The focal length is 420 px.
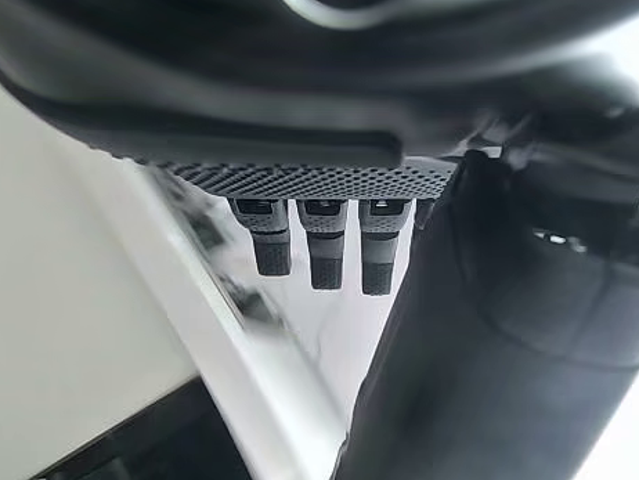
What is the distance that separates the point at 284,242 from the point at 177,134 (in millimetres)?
96

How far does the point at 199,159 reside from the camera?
7.0cm

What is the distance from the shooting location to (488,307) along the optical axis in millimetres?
58

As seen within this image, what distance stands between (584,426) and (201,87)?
7.2cm

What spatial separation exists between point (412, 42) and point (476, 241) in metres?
0.029

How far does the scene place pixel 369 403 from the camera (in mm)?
81

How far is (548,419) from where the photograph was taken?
0.194ft

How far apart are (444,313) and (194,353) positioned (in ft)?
1.260

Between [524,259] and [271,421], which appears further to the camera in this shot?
[271,421]

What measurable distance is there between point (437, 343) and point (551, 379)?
1.7cm

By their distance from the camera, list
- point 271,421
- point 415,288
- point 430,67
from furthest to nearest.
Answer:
point 271,421, point 415,288, point 430,67

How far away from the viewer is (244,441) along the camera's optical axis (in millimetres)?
393

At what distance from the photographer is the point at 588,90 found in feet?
0.162

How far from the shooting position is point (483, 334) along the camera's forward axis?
0.059 metres

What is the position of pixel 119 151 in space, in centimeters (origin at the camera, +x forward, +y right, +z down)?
(7.2, -3.2, -1.4)

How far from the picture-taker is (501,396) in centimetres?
6.0

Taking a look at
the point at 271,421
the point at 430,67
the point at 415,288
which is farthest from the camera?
the point at 271,421

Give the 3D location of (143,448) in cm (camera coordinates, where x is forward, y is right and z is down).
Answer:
(42.4, -17.1, 20.4)

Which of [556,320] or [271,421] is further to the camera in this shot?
[271,421]

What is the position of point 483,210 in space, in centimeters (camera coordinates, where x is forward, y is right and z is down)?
(6.0, 2.4, -0.4)

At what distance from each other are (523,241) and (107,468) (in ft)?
1.611

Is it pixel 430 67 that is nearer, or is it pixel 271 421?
pixel 430 67

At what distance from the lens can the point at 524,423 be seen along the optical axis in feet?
0.198
